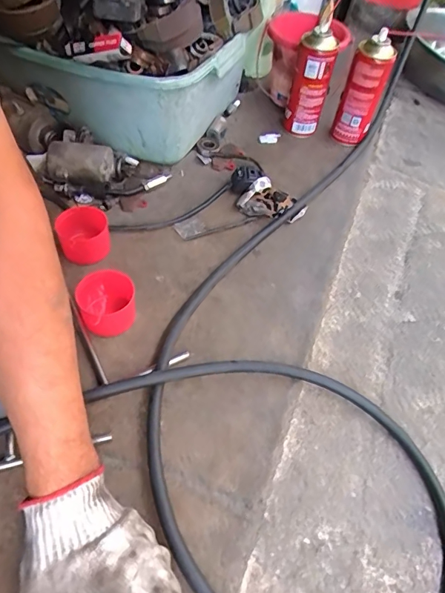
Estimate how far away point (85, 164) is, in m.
0.636
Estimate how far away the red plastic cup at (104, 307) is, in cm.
52.3
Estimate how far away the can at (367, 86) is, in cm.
75.2
